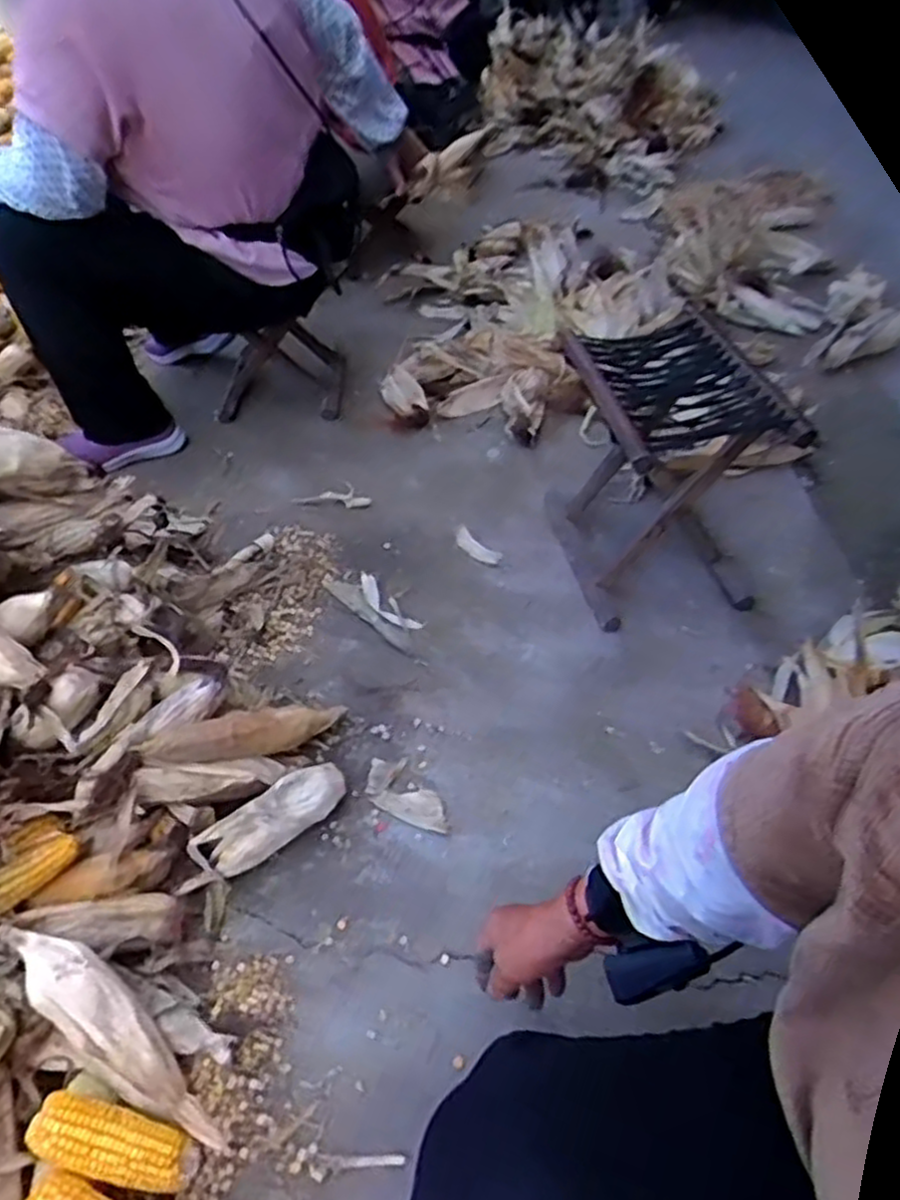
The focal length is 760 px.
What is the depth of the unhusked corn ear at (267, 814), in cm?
89.6
